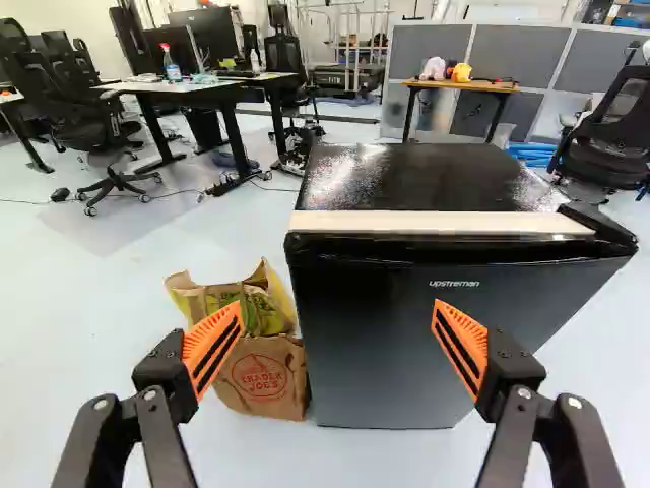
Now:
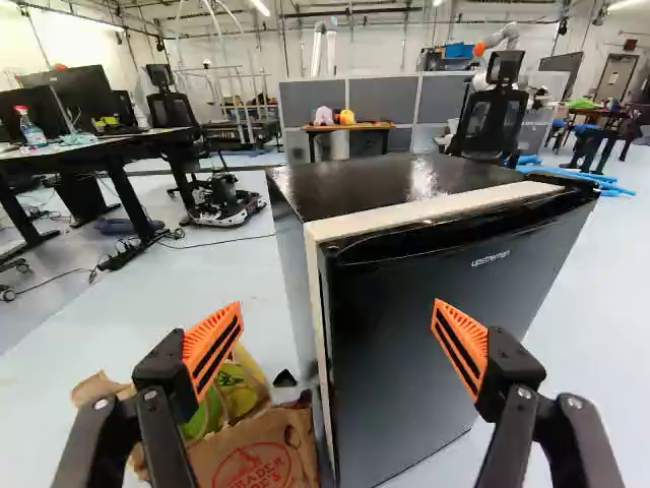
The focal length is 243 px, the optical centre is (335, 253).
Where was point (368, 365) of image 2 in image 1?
[328, 331]
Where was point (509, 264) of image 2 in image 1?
[482, 294]
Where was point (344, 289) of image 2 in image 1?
[301, 271]
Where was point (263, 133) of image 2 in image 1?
[369, 81]
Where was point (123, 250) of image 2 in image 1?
[224, 182]
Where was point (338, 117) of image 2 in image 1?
[451, 71]
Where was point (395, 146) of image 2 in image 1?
[511, 117]
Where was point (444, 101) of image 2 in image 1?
[599, 65]
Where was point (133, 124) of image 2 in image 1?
[247, 68]
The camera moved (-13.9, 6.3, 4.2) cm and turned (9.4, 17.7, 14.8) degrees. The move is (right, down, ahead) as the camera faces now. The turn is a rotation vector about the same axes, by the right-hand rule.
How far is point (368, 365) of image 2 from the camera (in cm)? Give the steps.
Same point in image 1: (328, 331)
Lens distortion: small
Corrected for the turn = (328, 331) rotated by (-9.4, -17.7, -14.8) degrees = (276, 392)
Disparity in x = 276 - 368 = -92 px
Pixels from centre = 276 - 335 = -59 px
Depth = (focal length × move right - pixels from centre × move ahead) / disparity = (243 × (-13.9) - (-59) × 4.2) / (-92) = (-3377.7 - (-247.8)) / (-92) = -3129.9 / (-92) = 34.0 cm
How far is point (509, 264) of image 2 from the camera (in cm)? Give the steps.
Same point in image 1: (482, 294)
Lens distortion: small
Corrected for the turn = (482, 294) rotated by (-9.4, -17.7, -14.8) degrees = (406, 302)
Disparity in x = 406 - 509 = -103 px
Pixels from centre = 406 - 335 = 71 px
Depth = (focal length × move right - pixels from centre × move ahead) / disparity = (243 × (-13.9) - 71 × 4.2) / (-103) = (-3377.7 - 298.2) / (-103) = -3675.9 / (-103) = 35.7 cm
